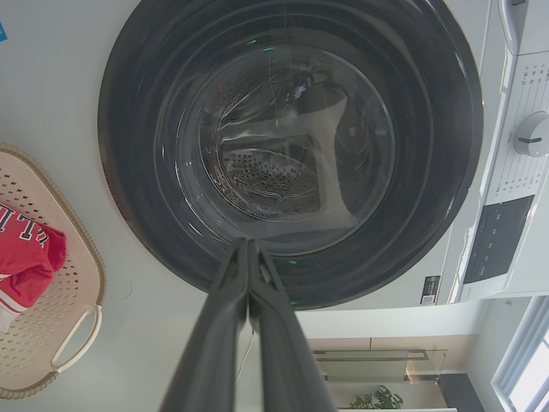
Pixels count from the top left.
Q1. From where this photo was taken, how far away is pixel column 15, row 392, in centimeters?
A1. 27.3 centimeters

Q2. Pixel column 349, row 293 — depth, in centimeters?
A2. 40.1 centimeters

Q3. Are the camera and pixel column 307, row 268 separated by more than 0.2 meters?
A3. yes

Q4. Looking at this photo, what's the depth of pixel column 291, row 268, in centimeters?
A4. 42.0 centimeters

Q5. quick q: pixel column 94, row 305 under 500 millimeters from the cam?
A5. yes

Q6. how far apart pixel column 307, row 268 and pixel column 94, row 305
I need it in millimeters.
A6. 318 millimeters

